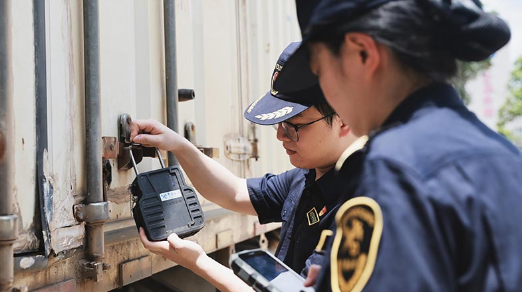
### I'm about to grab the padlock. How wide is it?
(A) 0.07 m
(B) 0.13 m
(B)

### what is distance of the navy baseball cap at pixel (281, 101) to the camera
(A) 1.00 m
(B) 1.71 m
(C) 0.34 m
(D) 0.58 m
(B)

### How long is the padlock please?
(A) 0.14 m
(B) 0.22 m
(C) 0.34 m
(B)

